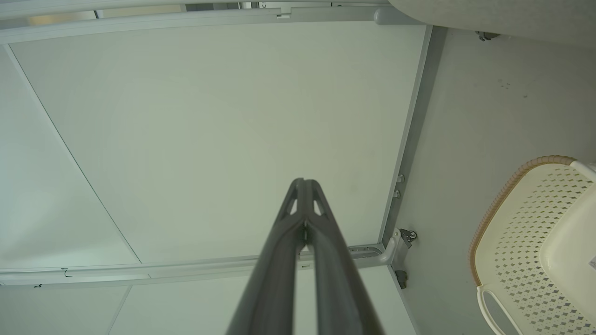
Operator: Check the photo: how much farther is point <88, 87> than point <510, 106>? Tell me briefly.
Robot: The depth of point <88, 87> exceeds that of point <510, 106> by 16.5 centimetres.
Operator: I want to know how far point <510, 106> is from point <359, 141>. Tell me briefly.
Robot: distance from point <510, 106> to point <359, 141> is roughly 41.8 centimetres
Operator: Depth-wise, which is further back, point <235, 80> or point <359, 141>? Tell me briefly.
Robot: In this photo, of point <235, 80> and point <359, 141>, the more distant one is point <359, 141>.
Operator: I need to know which is nearer the camera, point <453, 124> or point <422, 116>. Tell me briefly.
Robot: Of point <453, 124> and point <422, 116>, the camera is closer to point <453, 124>.
